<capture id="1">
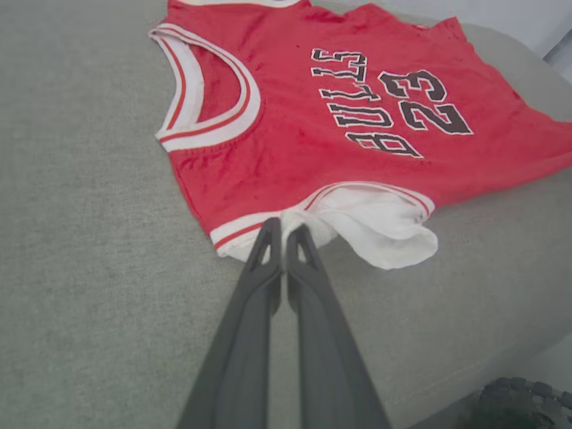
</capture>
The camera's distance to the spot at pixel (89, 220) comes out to 0.18 metres.
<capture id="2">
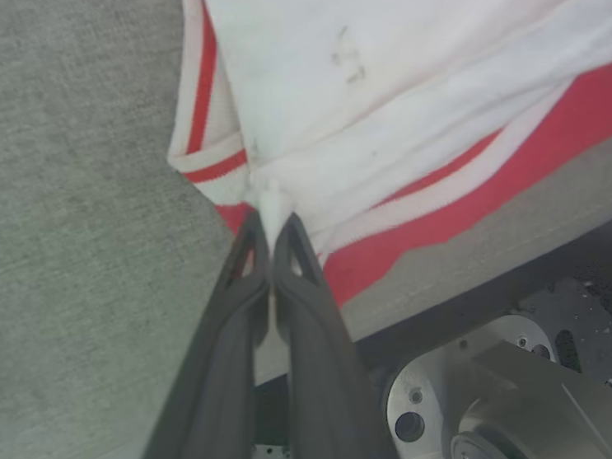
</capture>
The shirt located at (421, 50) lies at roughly 0.13 metres from the camera.
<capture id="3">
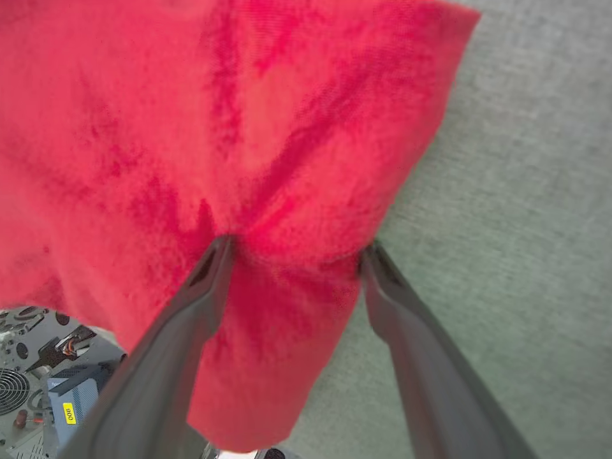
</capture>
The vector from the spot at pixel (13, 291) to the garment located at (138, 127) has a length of 0.12 metres.
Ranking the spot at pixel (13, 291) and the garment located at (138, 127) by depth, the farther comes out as the spot at pixel (13, 291).
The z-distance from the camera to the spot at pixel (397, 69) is 0.09 metres.
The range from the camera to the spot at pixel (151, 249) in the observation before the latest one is 0.12 metres.
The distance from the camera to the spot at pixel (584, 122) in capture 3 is 0.09 metres.
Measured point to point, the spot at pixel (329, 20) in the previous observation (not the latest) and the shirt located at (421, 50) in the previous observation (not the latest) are 0.03 metres apart.
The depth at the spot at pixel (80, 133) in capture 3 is 0.12 metres.
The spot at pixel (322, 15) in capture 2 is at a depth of 0.11 metres.
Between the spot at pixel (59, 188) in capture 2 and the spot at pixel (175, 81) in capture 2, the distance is 0.04 metres.
